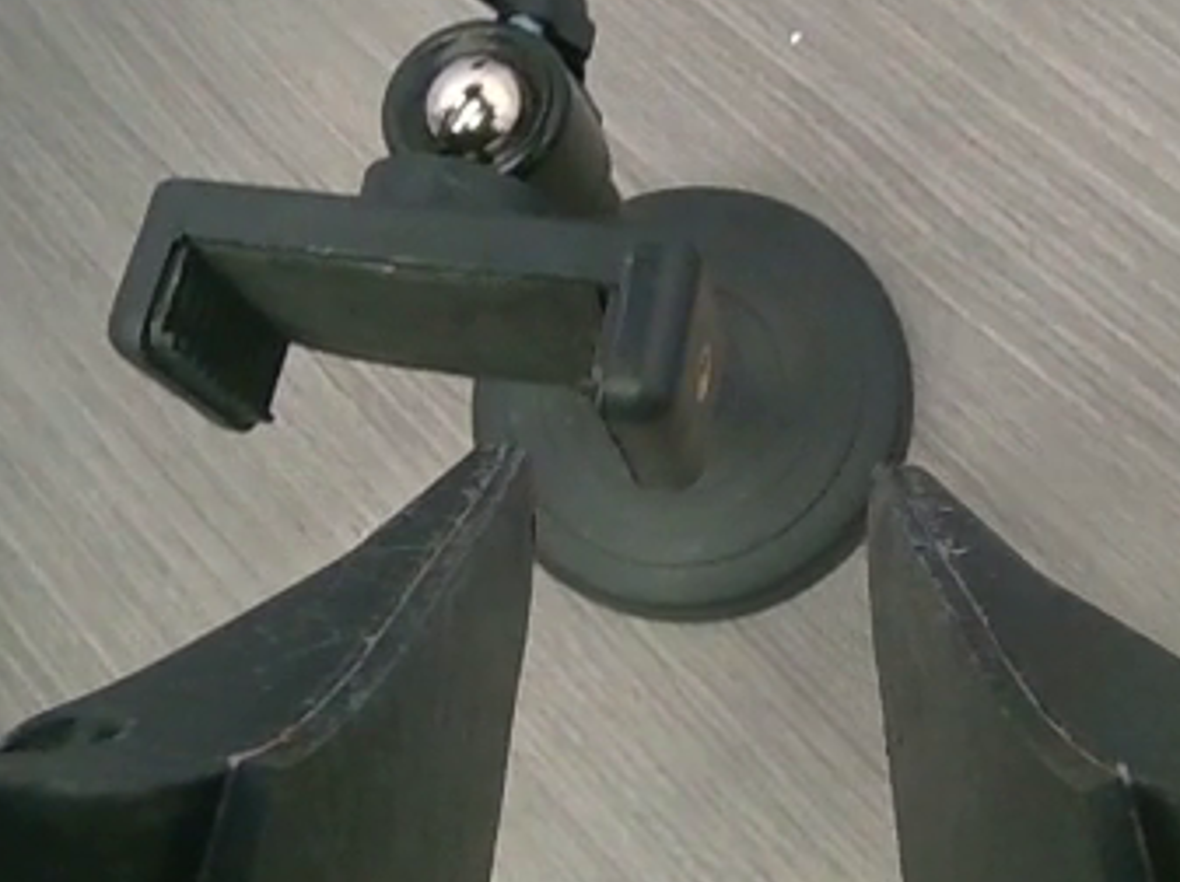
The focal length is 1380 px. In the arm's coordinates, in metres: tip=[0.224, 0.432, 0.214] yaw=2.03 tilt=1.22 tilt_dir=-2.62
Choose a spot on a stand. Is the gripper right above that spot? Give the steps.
Stand: pixel (611, 372)
Going straight down, the gripper lands at: (839, 679)
Error right in the picture ≈ -0.010 m
Error up in the picture ≈ 0.015 m
Picture right, in the arm's axes = (cos(yaw), sin(yaw)) = (cos(2.03), sin(2.03)) = (-0.443, 0.896)
Picture up, in the arm's axes = (-sin(yaw), cos(yaw)) = (-0.896, -0.443)
Move = error right × picture right + error up × picture up = -0.010 × (-0.443, 0.896) + 0.015 × (-0.896, -0.443) = (-0.009, -0.016) m
New position = tip + move = (0.224, 0.432) + (-0.009, -0.016) = (0.215, 0.416) m
Length of the move = √((-0.009)² + (-0.016)²) = 0.018 m
Lined up (within 0.02 m)? 0.018 < 0.02, so yes
